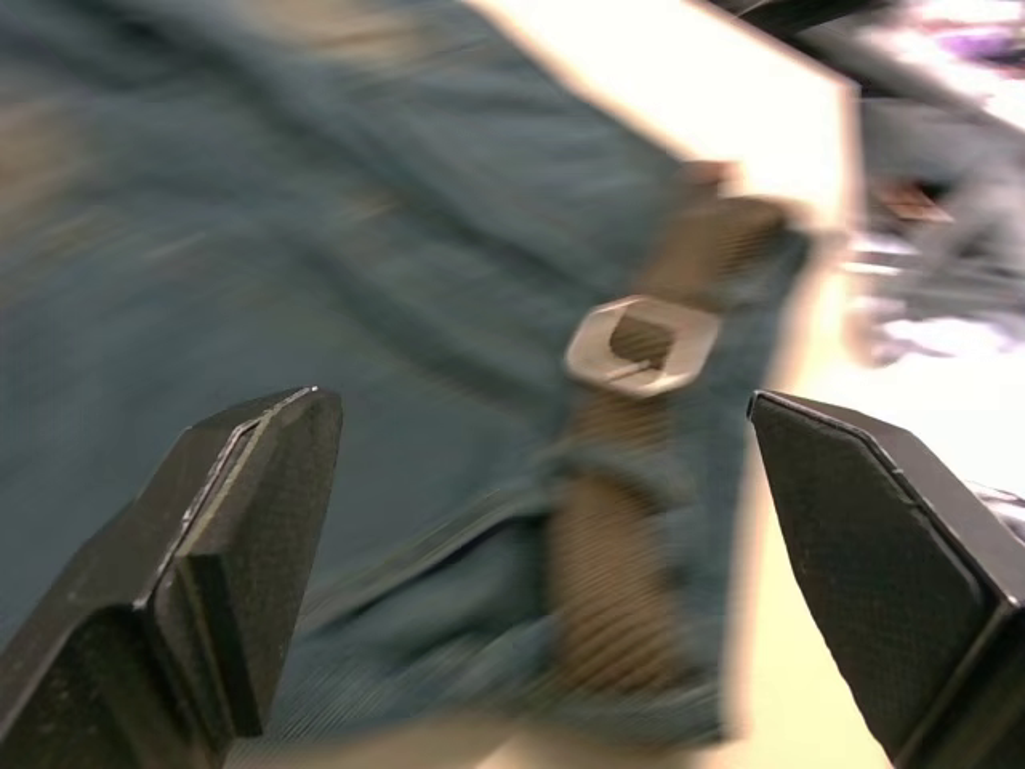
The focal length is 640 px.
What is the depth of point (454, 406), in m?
0.23
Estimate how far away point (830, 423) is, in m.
0.08
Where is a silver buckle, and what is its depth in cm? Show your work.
Location: (593, 361)
Endpoints: (578, 328), (703, 365)
Span in pixels = sqrt((703 - 578)^2 + (365 - 328)^2) = 130 px
True span ≈ 5.4 cm
Depth = focal length * true span / span in pixels = 640 * 5.4 / 130 = 26.6 cm
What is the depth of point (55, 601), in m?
0.05
